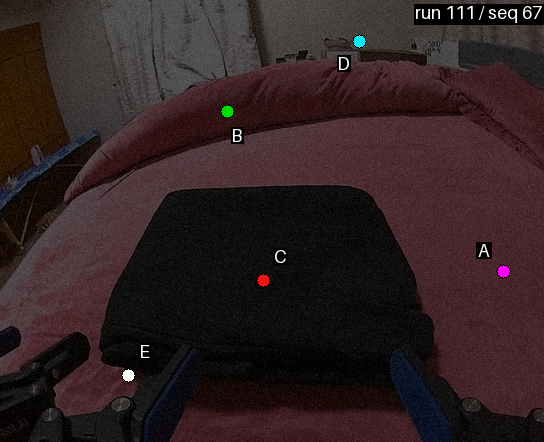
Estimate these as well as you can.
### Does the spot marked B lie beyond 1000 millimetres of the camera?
no

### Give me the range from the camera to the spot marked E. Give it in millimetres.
around 263 millimetres

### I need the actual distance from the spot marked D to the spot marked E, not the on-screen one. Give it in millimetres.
around 3085 millimetres

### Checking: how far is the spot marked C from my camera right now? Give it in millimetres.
around 274 millimetres

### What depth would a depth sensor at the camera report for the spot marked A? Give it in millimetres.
around 291 millimetres

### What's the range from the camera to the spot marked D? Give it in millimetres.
around 2330 millimetres

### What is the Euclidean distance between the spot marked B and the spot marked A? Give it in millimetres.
around 826 millimetres

